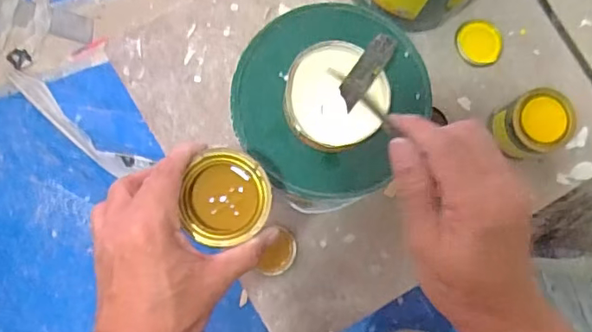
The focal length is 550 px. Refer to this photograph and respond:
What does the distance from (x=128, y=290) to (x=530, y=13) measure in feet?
2.00

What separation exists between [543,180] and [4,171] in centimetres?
108.2

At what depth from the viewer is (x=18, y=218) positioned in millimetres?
1194

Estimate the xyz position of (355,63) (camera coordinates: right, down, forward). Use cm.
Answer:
(4.8, -8.3, 44.7)

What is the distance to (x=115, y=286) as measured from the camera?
35.9 cm

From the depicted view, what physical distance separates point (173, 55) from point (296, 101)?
0.918 feet

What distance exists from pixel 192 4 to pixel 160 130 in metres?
0.16

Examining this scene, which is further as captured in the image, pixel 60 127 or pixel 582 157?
pixel 60 127

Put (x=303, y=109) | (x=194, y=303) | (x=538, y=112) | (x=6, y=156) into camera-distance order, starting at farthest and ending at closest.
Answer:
(x=6, y=156)
(x=538, y=112)
(x=303, y=109)
(x=194, y=303)

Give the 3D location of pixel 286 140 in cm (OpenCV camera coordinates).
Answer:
(-0.8, -2.2, 47.8)

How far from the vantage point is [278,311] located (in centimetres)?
65.5

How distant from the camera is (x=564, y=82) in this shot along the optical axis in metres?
0.70

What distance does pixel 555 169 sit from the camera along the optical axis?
0.70 meters

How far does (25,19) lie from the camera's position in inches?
47.99

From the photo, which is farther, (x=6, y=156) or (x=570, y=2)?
(x=6, y=156)

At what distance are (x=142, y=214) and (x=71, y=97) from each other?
0.95m

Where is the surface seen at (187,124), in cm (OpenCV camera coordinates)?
(-13.3, -5.0, 67.0)

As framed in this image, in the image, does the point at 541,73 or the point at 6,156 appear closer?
the point at 541,73

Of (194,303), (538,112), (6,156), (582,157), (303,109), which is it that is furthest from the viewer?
(6,156)

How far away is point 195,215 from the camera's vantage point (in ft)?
1.34

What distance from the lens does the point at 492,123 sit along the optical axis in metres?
0.67

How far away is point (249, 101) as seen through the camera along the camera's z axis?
0.47m

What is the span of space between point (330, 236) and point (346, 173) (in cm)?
20.8
